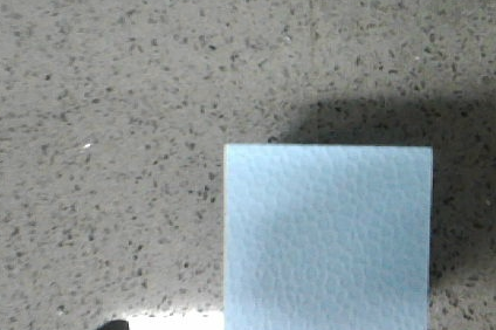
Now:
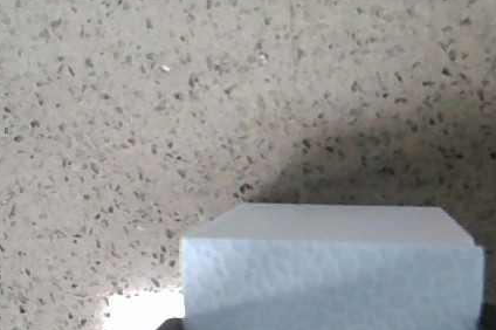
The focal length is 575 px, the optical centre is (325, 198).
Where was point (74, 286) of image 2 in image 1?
[134, 218]
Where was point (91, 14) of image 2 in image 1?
[158, 6]
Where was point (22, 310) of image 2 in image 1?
[91, 238]
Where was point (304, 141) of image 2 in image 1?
[318, 103]
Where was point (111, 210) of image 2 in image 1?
[167, 157]
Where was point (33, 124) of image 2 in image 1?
[108, 90]
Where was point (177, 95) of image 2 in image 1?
[221, 67]
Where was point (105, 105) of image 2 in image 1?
[166, 75]
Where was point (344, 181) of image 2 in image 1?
[349, 134]
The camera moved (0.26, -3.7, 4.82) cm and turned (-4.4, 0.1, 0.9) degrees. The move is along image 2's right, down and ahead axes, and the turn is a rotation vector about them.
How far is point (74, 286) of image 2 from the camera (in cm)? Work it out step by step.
In image 1: (134, 218)
Lens distortion: small
Without the rotation = (134, 218) rotated by (4.4, -0.1, -0.9) degrees = (133, 177)
Parallax in y = 177 − 286 = -109 px
Pixels from centre = 177 − 198 = -21 px
Depth = (focal length × move down − pixels from centre × move ahead) / parallax = (575 × (-3.7) − (-21) × 4.82) / (-109) = (-2127.5 − (-101.22)) / (-109) = -2026.28 / (-109) = 18.6 cm
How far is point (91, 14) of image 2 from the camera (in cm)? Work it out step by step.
In image 1: (158, 6)
Lens distortion: small
Without the rotation = (158, 6) rotated by (4.4, -0.1, -0.9) degrees = (149, -42)
Parallax in x = 149 − 91 = 58 px
Pixels from centre = 149 − 325 = -176 px
Depth = (focal length × move right − pixels from centre × move ahead) / parallax = (575 × 0.26 − (-176) × 4.82) / 58 = (149.5 − (-848.32)) / 58 = 997.82 / 58 = 17.2 cm
